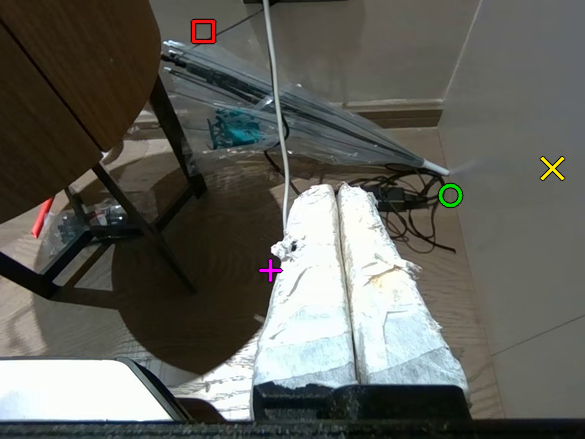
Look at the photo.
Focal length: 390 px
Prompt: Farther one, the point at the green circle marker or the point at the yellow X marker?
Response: The point at the green circle marker

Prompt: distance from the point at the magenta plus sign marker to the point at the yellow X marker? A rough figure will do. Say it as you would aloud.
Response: Forty-nine centimetres

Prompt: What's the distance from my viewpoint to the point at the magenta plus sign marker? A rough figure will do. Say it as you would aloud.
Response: Seventy-six centimetres

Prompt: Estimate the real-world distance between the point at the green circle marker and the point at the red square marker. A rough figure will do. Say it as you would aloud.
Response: Fifty-seven centimetres

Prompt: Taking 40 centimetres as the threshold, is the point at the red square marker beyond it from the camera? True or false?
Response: True

